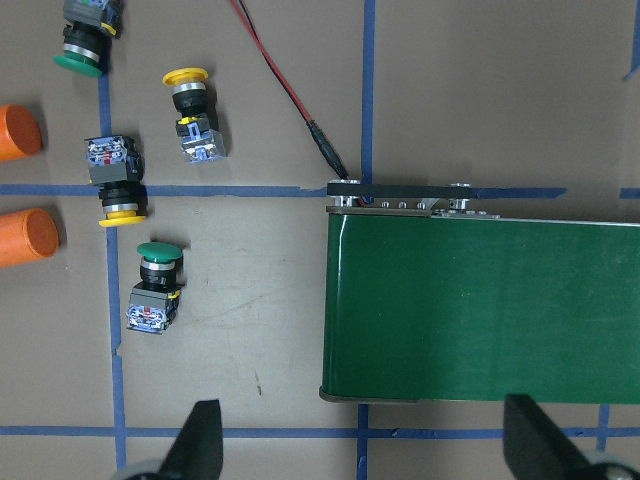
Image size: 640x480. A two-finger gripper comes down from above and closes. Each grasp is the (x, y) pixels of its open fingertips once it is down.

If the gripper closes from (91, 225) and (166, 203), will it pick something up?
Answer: Yes

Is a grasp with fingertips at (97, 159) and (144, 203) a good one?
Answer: No

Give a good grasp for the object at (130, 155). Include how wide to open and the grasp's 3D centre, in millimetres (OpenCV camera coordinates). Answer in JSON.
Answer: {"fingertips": [[89, 187], [151, 176]], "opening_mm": 57, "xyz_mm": [-184, -55, 423]}

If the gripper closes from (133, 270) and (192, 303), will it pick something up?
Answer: Yes

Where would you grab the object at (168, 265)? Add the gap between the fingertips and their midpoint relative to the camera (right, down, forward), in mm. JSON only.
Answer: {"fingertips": [[129, 279], [193, 291]], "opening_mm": 60, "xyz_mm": [-151, 41, 434]}

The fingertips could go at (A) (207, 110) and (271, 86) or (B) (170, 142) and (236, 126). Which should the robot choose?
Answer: B

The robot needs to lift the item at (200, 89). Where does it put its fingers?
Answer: [[170, 125], [225, 114]]

